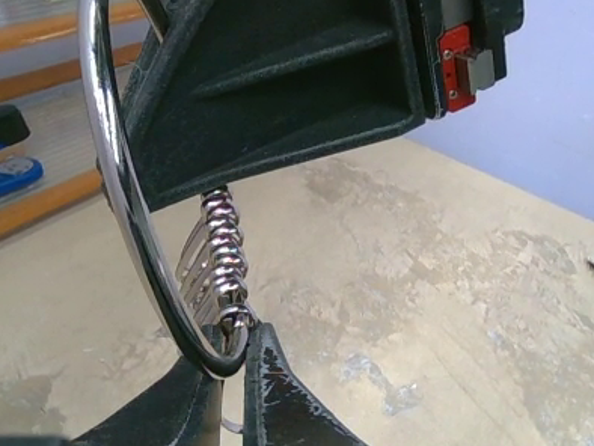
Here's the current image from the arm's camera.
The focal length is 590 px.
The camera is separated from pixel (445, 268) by 521 mm.
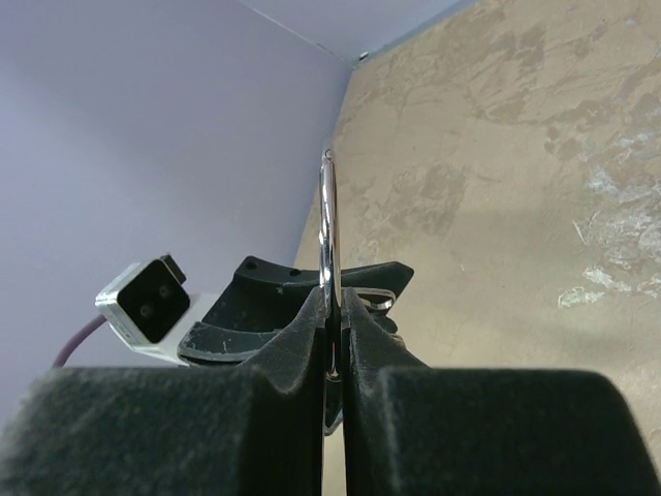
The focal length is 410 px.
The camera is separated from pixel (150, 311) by 251 mm.
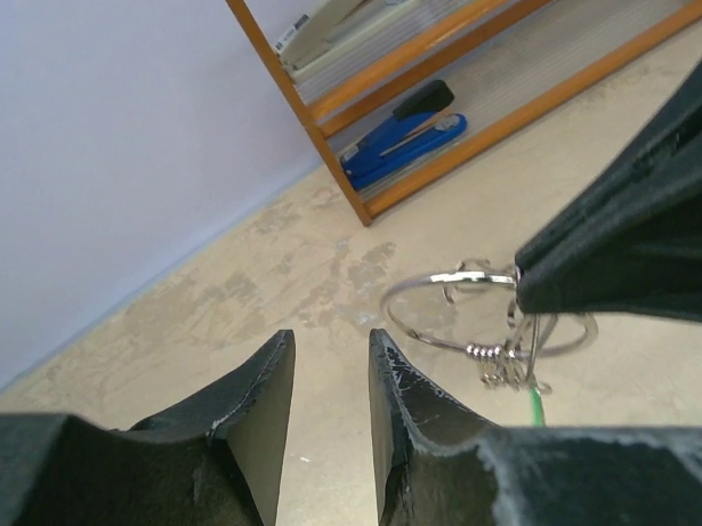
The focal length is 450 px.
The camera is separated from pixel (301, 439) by 394 mm.
